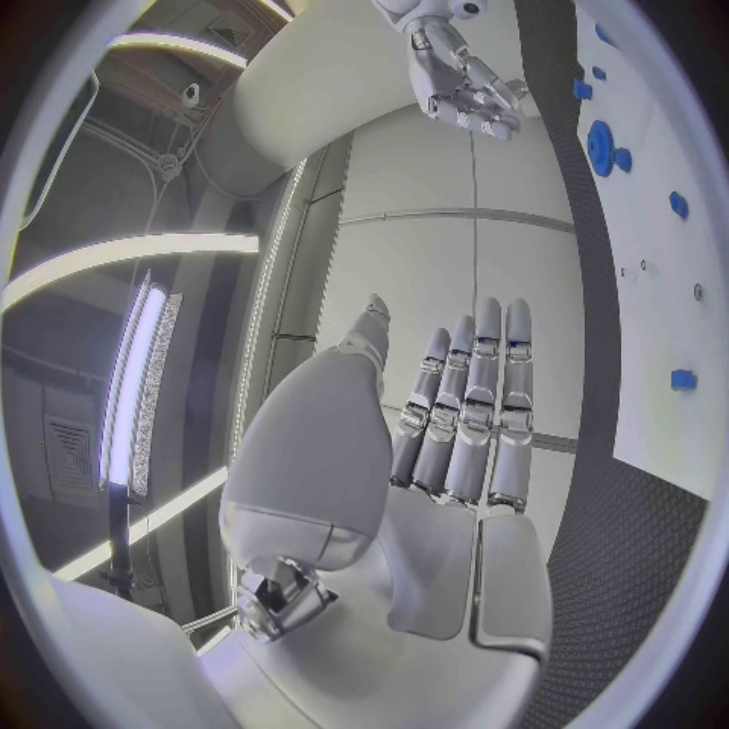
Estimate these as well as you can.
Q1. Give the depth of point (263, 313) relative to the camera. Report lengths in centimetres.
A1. 189.8

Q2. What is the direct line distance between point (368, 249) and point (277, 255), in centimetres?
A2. 126.5

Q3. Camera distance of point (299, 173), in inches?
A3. 71.6

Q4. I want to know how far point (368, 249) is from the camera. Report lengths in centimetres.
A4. 113.6

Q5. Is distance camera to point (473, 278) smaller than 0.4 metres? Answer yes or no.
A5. no

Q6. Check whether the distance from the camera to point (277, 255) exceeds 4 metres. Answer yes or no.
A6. no

